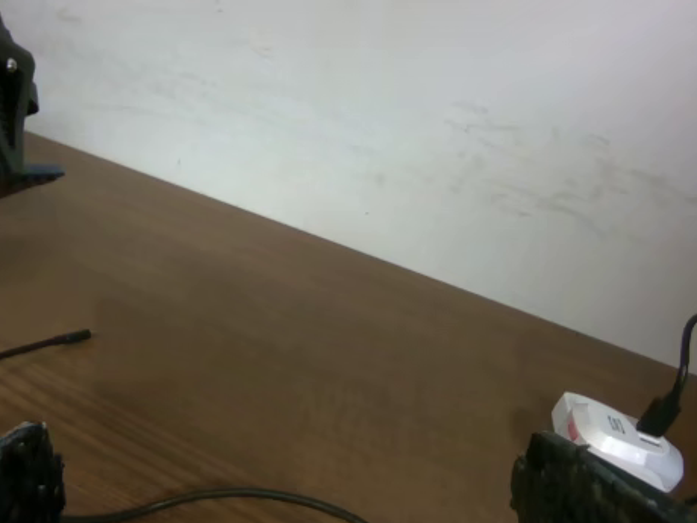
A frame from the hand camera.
Measured against the claw, the white adapter lies right.
Projected onto the approach axis, the distance from the fingertips to the white adapter comes to 0.19 m.
